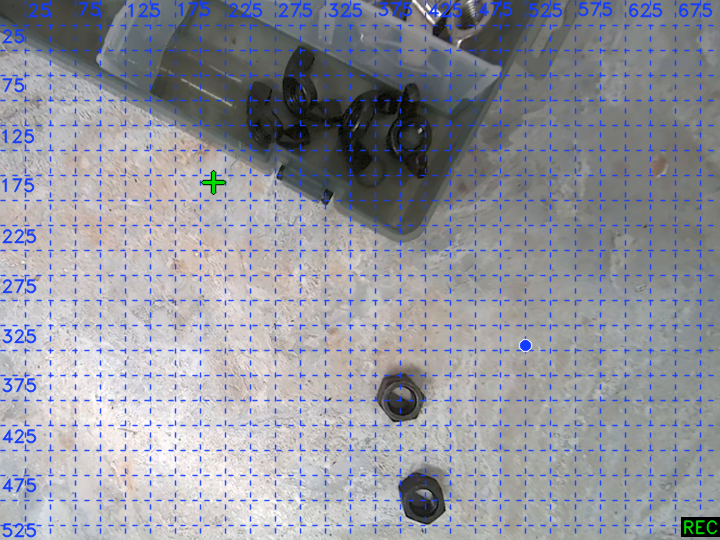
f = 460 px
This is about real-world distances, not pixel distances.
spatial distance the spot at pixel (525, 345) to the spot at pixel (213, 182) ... 18 centimetres.
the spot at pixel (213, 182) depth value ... 25 centimetres.
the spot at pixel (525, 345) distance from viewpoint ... 27 centimetres.
